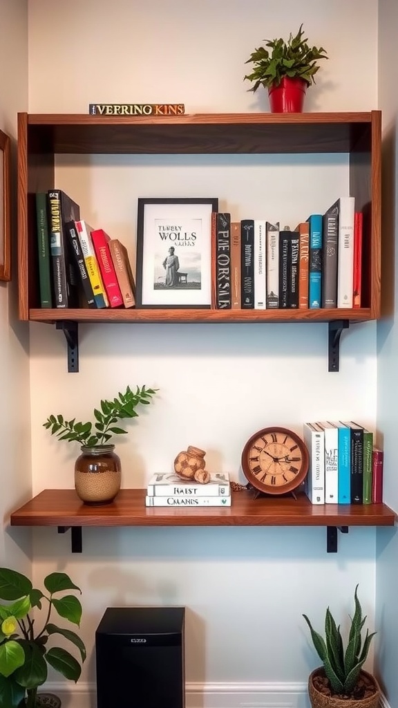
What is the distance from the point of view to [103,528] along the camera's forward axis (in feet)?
5.73

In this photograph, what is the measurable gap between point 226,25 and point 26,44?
61 centimetres

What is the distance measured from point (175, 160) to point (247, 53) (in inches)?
15.1

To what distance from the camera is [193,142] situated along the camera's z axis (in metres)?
1.61

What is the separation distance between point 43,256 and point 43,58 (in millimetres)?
675

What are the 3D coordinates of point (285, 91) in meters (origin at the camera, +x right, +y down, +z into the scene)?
(0.24, -0.72, 1.53)

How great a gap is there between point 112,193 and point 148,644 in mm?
1315

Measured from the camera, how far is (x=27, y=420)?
5.62 ft

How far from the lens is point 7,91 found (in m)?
1.54

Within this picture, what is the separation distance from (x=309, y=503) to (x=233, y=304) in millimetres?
614

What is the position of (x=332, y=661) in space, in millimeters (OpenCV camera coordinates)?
(375, 865, 1564)

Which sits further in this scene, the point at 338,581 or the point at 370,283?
the point at 338,581

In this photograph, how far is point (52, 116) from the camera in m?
1.47

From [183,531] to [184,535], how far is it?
0.05 ft

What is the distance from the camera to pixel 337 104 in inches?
66.5

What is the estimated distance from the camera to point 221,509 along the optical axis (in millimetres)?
1542

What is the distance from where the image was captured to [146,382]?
174 centimetres

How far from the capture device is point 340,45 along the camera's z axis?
1.68 metres

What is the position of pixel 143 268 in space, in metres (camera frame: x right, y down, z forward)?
(-0.16, -0.24, 1.59)

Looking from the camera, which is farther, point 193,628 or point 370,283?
point 193,628
